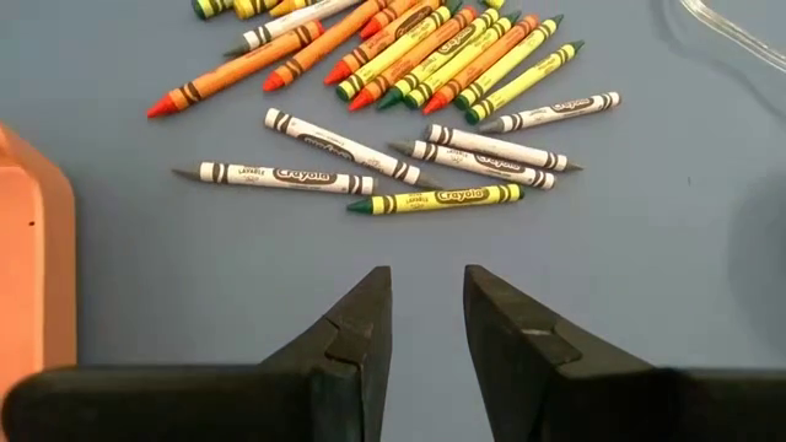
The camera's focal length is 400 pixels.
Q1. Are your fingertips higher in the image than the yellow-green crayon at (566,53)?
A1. no

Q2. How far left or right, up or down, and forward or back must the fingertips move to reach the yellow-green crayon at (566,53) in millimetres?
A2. 88 right / 64 up / 152 forward

